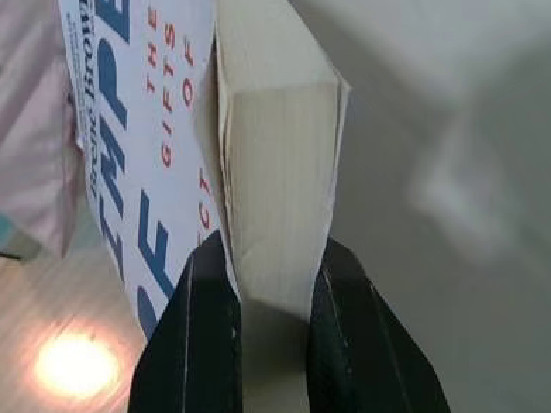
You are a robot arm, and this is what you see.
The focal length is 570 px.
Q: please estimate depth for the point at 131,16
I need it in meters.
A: 0.166 meters or so.
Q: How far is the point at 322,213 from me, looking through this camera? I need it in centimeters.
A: Approximately 8.1 centimeters.
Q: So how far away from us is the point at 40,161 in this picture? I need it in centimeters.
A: I'd estimate 29.3 centimeters.
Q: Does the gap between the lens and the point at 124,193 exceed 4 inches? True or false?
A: true
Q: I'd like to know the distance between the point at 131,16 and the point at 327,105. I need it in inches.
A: About 4.4 inches.
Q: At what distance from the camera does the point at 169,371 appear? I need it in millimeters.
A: Roughly 70 millimeters from the viewpoint.
